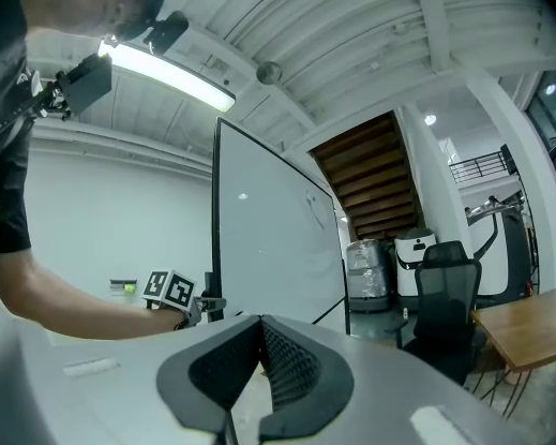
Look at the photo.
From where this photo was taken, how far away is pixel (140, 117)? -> 1.34 metres
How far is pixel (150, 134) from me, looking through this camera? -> 1.62 metres
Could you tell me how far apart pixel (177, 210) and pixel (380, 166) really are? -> 3.01 metres
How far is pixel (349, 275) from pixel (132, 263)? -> 2.87 metres
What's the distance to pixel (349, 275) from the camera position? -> 2.26 metres
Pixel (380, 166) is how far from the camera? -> 2.24 metres
